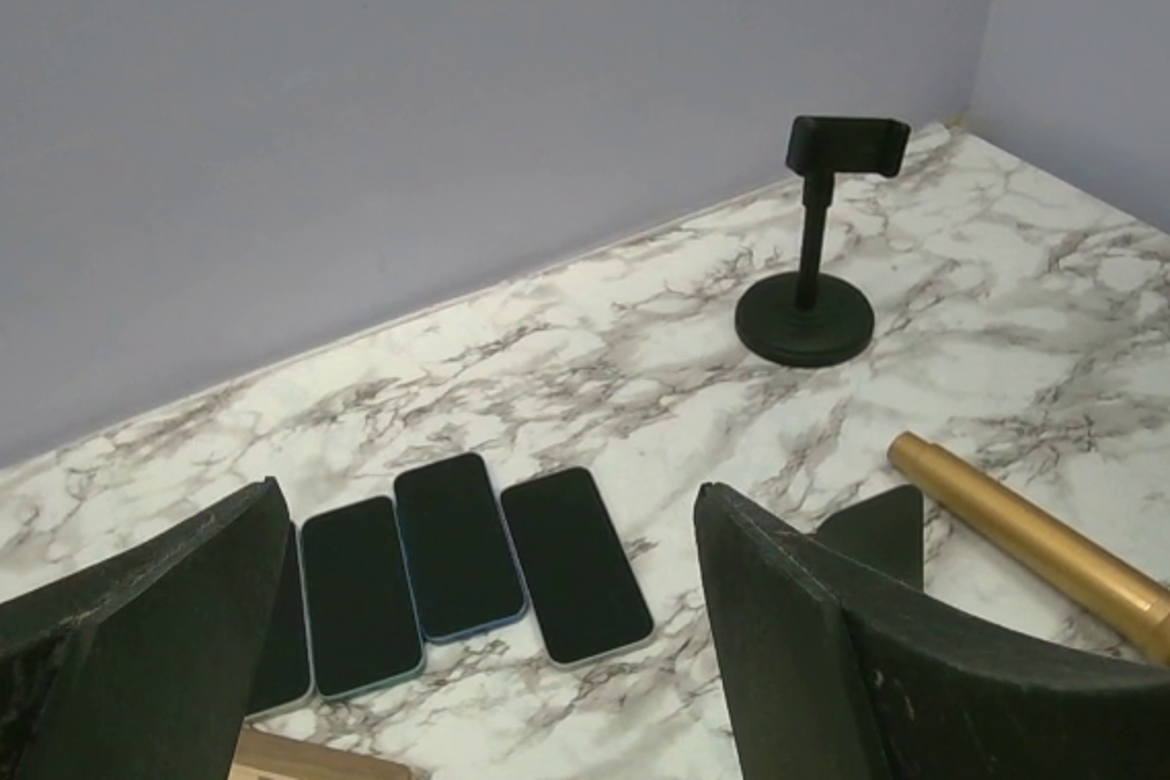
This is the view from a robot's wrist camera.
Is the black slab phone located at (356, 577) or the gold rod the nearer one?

The gold rod.

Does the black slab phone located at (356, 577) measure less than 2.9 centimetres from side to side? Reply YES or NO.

NO.

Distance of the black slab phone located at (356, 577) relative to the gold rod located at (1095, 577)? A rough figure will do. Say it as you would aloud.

Forty-five centimetres.

